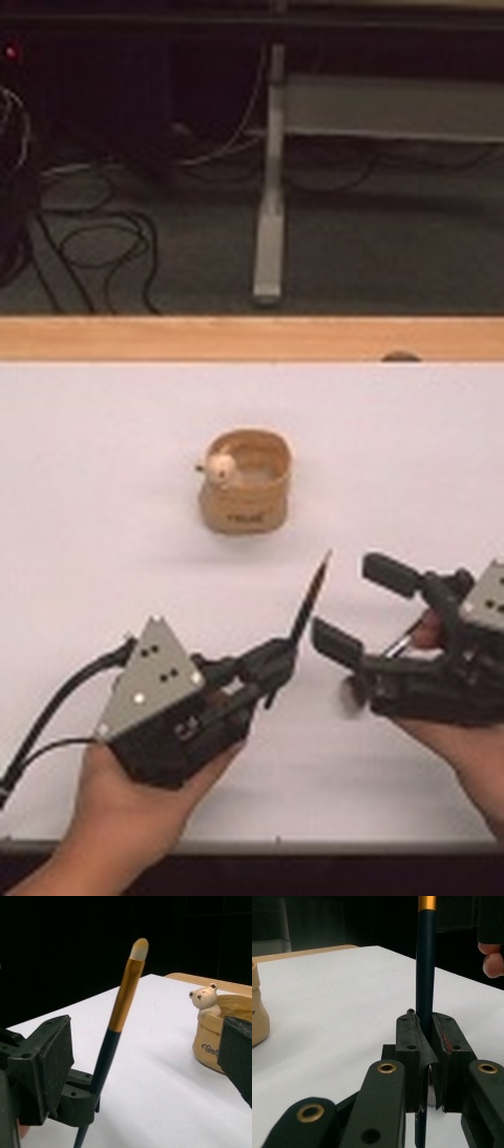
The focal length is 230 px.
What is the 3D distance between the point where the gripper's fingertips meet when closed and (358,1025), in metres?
0.180

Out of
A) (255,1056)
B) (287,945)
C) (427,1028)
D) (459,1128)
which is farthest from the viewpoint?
(287,945)

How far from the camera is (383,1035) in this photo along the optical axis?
27.3cm

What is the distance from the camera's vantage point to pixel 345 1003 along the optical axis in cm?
33.1

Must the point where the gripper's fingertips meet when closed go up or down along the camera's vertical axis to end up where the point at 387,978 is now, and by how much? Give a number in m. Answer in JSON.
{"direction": "up", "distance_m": 0.089}

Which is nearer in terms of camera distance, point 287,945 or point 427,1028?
point 427,1028

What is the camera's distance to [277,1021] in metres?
0.280

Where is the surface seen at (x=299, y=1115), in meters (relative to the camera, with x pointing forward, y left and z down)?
(0.054, 0.018, 0.021)

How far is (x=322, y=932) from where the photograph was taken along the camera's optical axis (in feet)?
6.957

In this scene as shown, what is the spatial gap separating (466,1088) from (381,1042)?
196 mm

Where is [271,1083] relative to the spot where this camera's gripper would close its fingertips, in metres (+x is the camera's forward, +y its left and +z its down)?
(0.089, 0.110, 0.044)

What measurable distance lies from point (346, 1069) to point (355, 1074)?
10 millimetres

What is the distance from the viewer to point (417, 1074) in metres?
0.071

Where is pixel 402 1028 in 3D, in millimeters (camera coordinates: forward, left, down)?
(82, -9, 2)

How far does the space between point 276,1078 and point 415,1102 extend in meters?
0.167

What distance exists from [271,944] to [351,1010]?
1611 millimetres

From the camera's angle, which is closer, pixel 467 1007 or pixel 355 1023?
pixel 355 1023

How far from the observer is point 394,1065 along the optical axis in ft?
0.222

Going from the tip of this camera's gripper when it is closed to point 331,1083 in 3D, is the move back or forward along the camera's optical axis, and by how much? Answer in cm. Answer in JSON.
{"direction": "forward", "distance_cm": 9.3}

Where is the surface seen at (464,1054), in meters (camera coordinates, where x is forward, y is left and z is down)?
(0.067, -0.026, 0.010)

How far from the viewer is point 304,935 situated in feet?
6.325

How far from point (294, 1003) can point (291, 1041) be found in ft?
0.275

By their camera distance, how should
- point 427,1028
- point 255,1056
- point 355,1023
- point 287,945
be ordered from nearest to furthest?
point 427,1028
point 255,1056
point 355,1023
point 287,945

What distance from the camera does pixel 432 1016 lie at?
9.1 centimetres

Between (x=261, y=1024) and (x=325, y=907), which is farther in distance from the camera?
(x=325, y=907)

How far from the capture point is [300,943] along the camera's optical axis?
1.861m

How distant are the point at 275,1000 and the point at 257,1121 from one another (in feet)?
0.614
